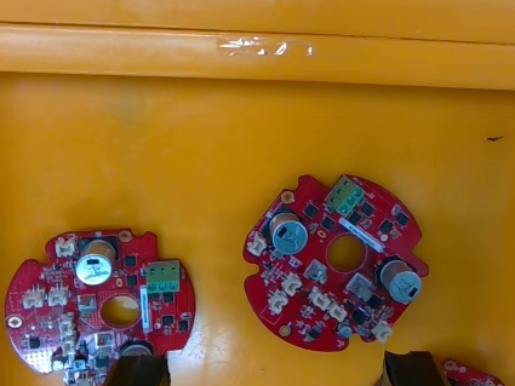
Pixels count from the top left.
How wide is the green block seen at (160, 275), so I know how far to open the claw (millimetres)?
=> A grasp on the green block seen at (160, 275) requires a jaw opening of about 16 mm.
